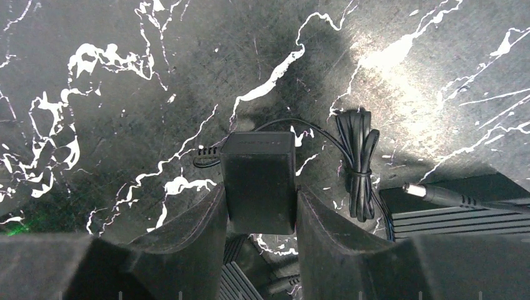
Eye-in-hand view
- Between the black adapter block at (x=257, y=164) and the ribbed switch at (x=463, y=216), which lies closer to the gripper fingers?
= black adapter block
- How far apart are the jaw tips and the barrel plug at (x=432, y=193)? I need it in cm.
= 9.1
